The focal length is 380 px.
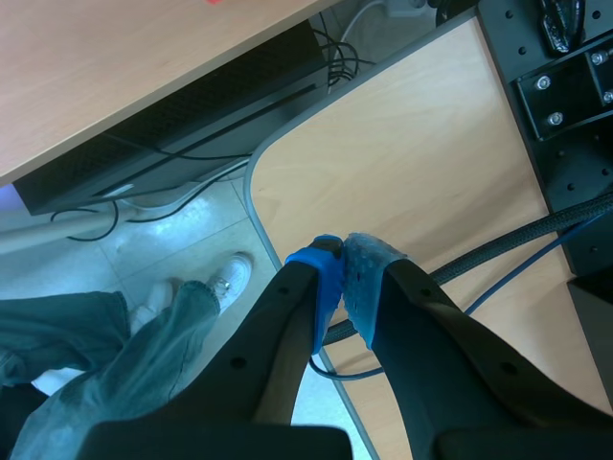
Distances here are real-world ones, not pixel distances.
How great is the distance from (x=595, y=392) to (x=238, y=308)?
95.1cm

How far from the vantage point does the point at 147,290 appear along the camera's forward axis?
3.820ft

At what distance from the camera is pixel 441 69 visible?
1.033 feet

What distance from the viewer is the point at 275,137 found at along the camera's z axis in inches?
13.08

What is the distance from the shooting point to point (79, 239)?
1.135 meters

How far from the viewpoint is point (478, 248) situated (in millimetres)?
320

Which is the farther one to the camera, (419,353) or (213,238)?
(213,238)

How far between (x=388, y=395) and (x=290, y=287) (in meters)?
0.321

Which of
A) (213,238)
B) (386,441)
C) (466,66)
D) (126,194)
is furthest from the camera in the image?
(213,238)

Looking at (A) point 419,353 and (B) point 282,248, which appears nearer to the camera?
(A) point 419,353

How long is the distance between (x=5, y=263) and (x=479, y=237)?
1378 mm

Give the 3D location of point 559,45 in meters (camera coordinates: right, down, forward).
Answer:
(0.198, -0.152, 0.295)

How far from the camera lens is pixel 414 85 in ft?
1.044

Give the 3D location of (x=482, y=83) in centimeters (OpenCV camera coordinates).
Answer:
(14.6, -13.0, 31.5)

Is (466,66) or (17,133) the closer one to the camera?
(466,66)

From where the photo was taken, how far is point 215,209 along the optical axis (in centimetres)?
111.3

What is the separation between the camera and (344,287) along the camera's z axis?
0.131 metres

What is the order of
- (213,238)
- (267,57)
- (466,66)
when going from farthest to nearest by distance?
(213,238)
(267,57)
(466,66)

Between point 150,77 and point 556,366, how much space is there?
1.544ft

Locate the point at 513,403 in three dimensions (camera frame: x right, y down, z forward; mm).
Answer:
(32, 26, 58)

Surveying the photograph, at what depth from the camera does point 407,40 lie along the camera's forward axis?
0.986 metres

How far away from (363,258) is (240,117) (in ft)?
1.632

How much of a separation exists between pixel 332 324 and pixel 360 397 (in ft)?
0.274
